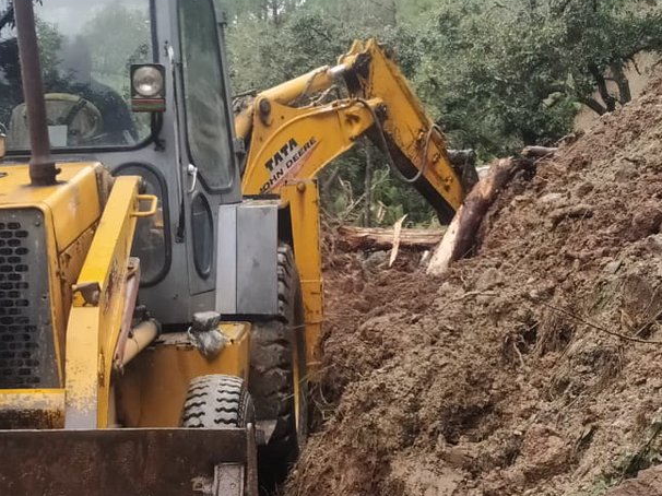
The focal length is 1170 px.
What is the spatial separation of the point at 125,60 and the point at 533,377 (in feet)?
8.32

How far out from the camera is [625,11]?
14862mm

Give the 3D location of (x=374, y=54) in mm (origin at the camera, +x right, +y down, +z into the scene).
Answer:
(316, -1430, 8746)

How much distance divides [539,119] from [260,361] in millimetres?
9933

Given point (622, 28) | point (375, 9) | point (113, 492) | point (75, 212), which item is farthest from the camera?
point (375, 9)

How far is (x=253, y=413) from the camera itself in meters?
5.44

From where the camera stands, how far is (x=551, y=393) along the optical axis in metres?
4.84

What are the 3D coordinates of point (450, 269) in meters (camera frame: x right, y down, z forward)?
(0.85, 0.15, 8.35)

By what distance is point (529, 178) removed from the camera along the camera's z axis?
9.02 meters

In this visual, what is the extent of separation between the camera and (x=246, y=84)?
23028 mm

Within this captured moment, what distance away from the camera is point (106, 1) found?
5867 millimetres

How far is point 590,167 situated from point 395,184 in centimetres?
936

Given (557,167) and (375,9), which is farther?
(375,9)

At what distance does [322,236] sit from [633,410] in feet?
25.8

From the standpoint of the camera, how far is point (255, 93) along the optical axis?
854 centimetres

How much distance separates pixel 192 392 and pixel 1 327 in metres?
0.95

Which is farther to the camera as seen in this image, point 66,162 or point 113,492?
point 66,162

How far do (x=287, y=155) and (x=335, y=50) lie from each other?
13787 mm

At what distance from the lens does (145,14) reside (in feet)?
19.2

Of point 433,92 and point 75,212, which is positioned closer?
point 75,212

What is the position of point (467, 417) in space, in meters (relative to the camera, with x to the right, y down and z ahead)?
(0.60, 0.75, 5.15)

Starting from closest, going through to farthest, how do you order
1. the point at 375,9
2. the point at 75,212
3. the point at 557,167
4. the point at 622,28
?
the point at 75,212 < the point at 557,167 < the point at 622,28 < the point at 375,9

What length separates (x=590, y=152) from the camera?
7.40 metres
